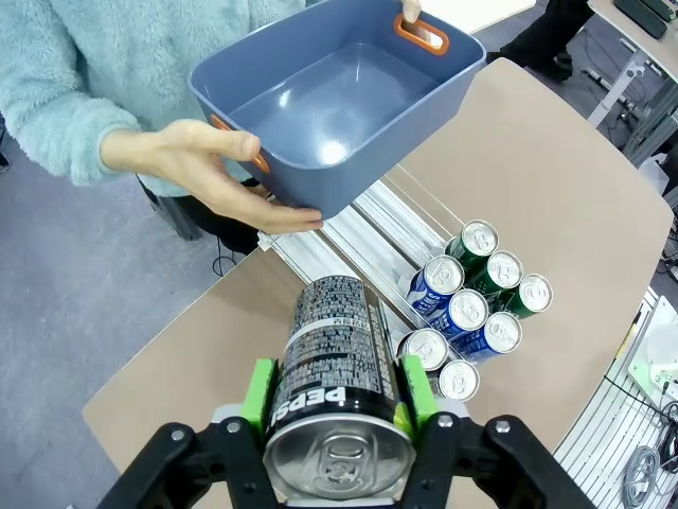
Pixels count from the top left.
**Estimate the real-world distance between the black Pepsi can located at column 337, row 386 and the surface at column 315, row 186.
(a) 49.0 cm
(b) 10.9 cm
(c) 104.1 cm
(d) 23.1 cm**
d

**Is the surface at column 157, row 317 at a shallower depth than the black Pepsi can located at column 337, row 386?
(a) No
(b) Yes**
a

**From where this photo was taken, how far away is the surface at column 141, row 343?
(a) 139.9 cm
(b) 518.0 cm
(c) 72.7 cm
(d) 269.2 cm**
a

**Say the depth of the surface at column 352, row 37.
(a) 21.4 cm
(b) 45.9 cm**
b

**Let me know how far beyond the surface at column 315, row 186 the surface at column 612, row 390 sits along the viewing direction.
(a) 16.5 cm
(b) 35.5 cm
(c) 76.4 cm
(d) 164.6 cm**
b

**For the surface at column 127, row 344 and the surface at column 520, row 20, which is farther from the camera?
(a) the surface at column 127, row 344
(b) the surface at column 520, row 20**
b

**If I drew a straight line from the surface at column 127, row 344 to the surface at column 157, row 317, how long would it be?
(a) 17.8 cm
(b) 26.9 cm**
a

